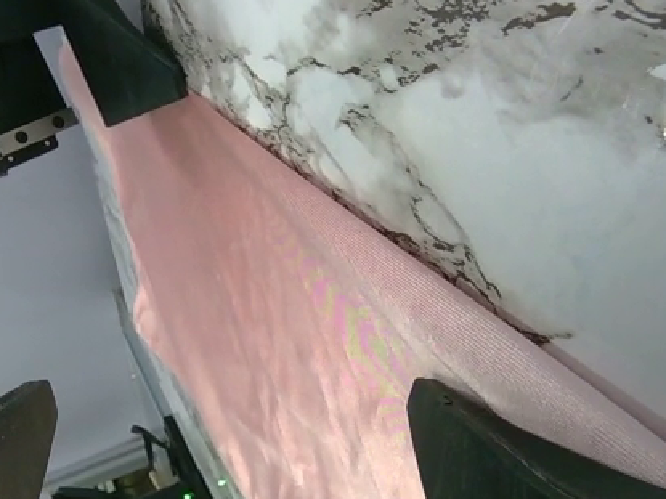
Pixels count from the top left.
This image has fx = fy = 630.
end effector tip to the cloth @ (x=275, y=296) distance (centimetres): 8
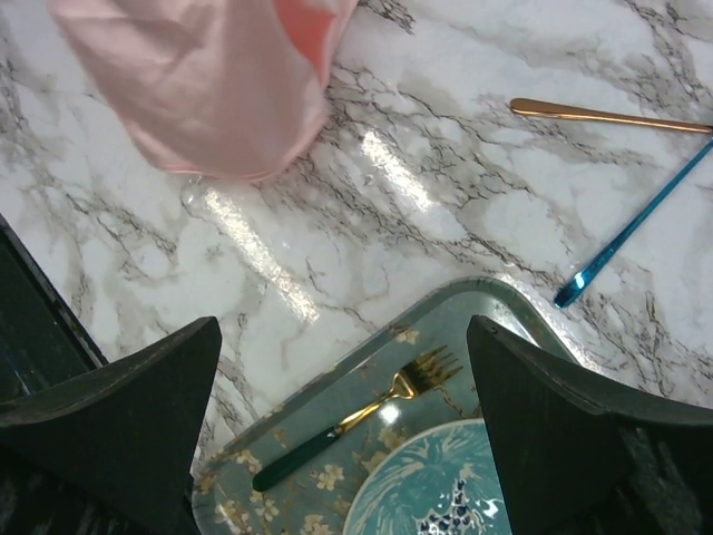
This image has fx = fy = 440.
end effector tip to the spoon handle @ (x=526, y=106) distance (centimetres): 25
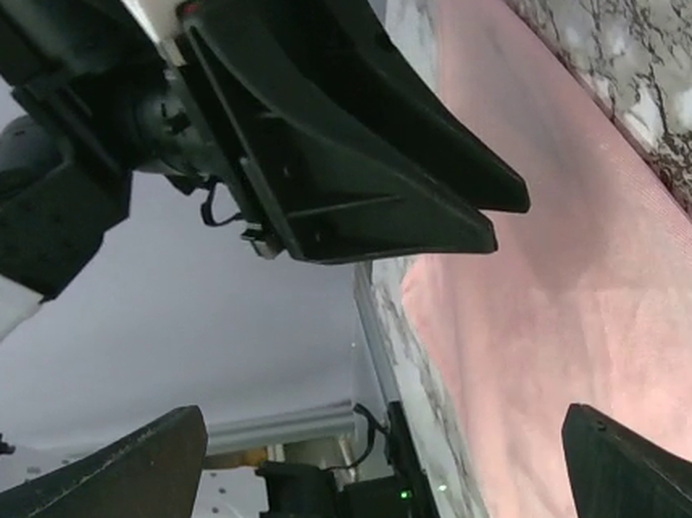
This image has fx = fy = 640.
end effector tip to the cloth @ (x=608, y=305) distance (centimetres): 11
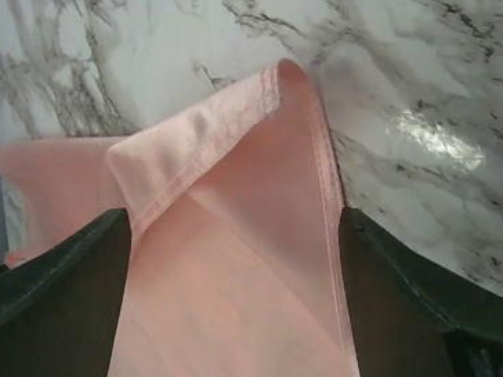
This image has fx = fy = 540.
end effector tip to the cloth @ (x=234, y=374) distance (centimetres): 17
